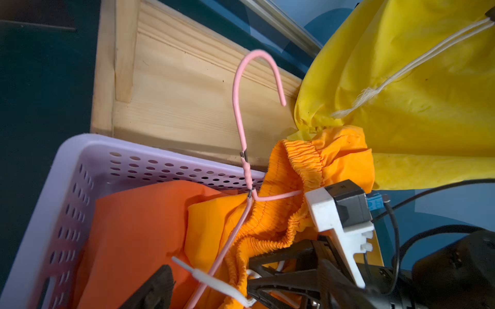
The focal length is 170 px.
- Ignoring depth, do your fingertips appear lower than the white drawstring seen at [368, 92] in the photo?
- Yes
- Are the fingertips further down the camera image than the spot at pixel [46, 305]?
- No
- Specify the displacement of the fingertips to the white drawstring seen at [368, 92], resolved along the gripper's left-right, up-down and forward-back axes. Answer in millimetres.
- Right 217mm / up 61mm / forward 262mm
